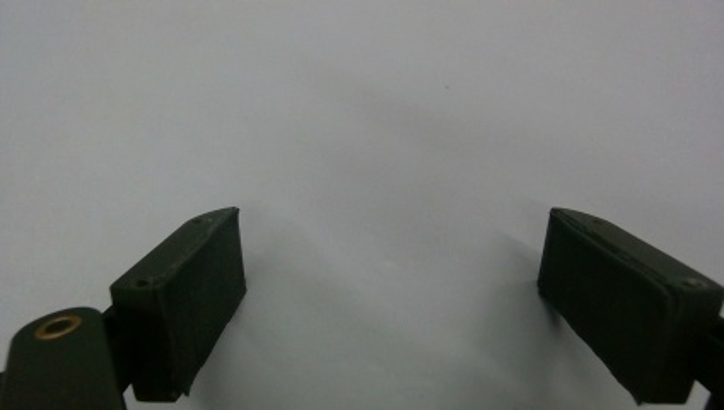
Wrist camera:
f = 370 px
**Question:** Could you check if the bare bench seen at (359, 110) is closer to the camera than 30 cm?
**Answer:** yes

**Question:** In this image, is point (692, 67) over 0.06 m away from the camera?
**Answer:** yes

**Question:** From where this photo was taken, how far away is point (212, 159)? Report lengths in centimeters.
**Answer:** 12.0

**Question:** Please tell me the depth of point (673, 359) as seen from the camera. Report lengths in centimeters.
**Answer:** 5.6

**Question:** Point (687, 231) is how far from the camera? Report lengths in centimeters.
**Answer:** 11.0

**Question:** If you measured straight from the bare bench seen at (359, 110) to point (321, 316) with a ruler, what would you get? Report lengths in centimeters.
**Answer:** 7.2

